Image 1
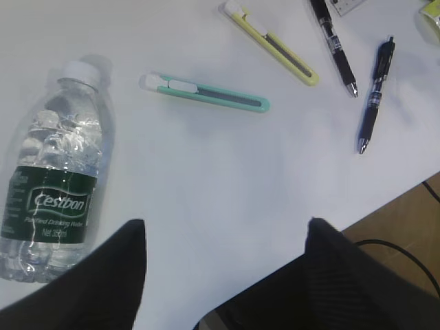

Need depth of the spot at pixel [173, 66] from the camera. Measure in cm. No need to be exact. 35 cm
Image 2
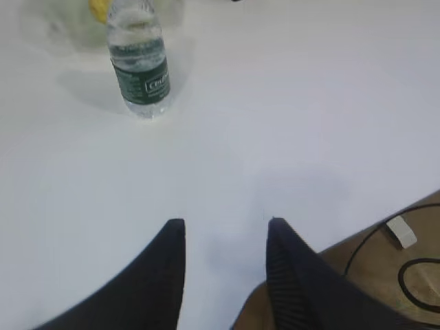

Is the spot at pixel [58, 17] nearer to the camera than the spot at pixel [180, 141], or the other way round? The spot at pixel [180, 141]
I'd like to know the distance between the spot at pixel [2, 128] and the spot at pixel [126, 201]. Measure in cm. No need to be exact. 19 cm
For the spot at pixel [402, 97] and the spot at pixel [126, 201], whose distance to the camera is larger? The spot at pixel [402, 97]
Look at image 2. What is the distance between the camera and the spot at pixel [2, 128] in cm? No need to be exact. 42 cm
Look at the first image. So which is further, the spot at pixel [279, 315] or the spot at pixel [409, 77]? The spot at pixel [409, 77]
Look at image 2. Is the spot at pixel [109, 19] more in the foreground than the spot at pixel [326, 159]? Yep
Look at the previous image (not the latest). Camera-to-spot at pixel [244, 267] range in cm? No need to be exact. 33 cm
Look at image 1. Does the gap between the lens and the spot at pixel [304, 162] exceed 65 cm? Nope
